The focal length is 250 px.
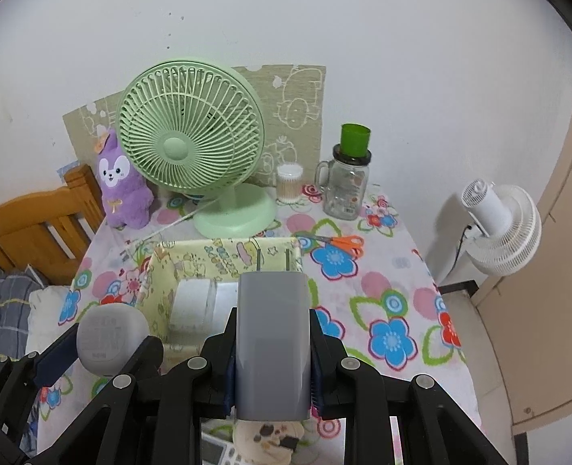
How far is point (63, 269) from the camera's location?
2.082 feet

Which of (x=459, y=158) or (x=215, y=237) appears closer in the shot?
(x=215, y=237)

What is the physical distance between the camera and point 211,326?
318 mm

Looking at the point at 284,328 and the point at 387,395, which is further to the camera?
the point at 284,328

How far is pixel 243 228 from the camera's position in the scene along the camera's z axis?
462mm

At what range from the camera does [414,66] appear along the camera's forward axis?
408 millimetres

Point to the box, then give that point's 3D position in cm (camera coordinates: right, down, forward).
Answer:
[194, 300], at (-12.6, 9.3, 31.9)

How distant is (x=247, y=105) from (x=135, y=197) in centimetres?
33.3

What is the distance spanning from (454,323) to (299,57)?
138.1 centimetres

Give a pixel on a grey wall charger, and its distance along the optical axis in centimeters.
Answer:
(273, 340), 8.0 centimeters

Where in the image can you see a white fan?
(501, 228)

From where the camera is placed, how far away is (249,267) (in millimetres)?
347

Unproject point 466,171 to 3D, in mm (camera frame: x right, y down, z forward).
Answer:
(566, -204, 612)

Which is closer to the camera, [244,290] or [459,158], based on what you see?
[244,290]

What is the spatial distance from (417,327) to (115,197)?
0.612m

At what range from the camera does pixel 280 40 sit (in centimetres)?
36.8

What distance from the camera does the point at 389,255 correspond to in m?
0.434

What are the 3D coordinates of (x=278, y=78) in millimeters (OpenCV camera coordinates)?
(-10, -306, 425)

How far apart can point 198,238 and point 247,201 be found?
12.6 centimetres

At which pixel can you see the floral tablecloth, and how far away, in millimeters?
(388, 292), 375 millimeters

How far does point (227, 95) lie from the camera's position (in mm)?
248
